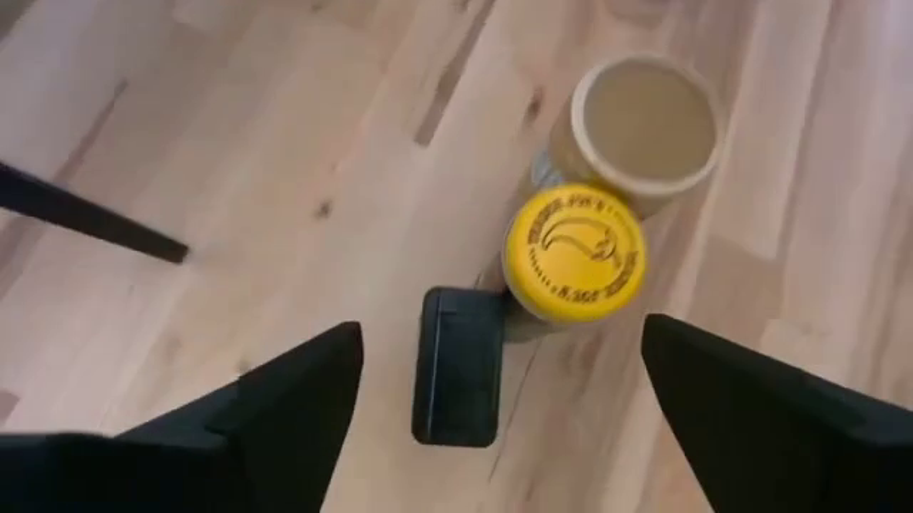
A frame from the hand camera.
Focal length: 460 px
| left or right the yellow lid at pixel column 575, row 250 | Right. |
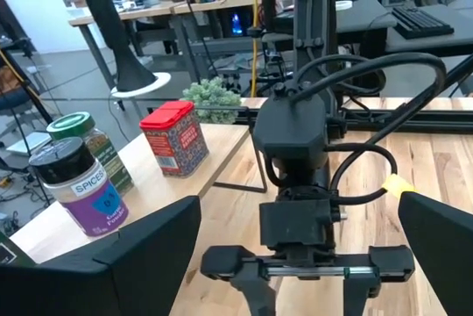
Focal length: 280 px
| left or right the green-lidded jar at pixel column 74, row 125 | Left. |
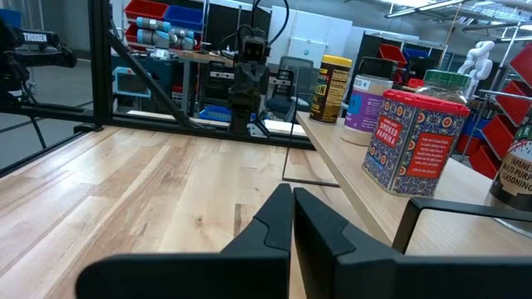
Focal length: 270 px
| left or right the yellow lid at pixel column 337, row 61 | Right. |
